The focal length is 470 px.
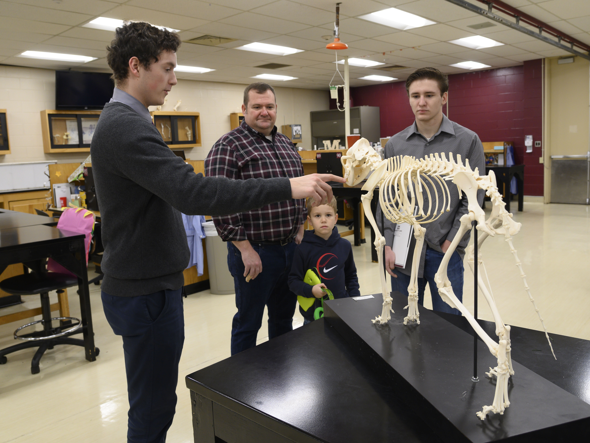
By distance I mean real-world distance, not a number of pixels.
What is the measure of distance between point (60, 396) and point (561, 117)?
1015cm

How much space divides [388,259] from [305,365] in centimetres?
78

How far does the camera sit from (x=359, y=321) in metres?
1.59

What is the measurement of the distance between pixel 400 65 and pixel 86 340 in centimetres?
832

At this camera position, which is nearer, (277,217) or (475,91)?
(277,217)

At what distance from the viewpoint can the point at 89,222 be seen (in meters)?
3.26

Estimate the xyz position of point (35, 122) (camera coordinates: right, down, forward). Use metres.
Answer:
(-4.34, -1.65, 7.89)

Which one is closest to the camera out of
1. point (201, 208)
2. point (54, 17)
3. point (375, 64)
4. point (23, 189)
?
point (201, 208)

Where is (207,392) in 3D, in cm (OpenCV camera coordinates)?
(-25, 49, 134)

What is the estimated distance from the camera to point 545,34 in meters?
7.43

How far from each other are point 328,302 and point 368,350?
428 millimetres

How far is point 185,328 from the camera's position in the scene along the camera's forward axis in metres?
3.53

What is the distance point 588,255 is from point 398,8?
3.55 m

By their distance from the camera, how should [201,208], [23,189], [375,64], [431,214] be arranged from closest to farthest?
[201,208], [431,214], [23,189], [375,64]

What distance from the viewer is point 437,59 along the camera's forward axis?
9.12 metres

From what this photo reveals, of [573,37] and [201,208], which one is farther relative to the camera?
[573,37]

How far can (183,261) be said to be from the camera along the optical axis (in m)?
1.55

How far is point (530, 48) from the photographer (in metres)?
8.27

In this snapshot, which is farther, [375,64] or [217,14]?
[375,64]

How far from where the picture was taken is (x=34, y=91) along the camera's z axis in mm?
7844

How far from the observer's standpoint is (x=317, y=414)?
1.17 metres

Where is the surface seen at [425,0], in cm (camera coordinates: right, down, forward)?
(149, -251, 536)

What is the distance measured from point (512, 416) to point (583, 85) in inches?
400
